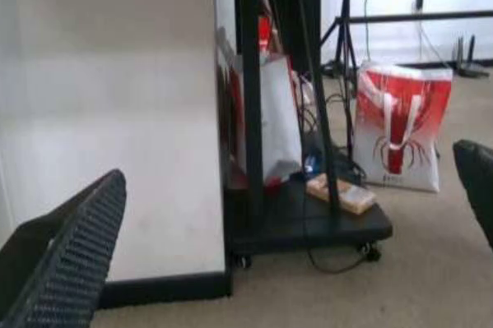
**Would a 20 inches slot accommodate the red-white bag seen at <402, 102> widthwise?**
Yes.

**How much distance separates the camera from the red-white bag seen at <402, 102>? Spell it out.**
Fifty-one inches.

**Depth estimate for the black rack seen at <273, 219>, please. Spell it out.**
Forty-one inches.

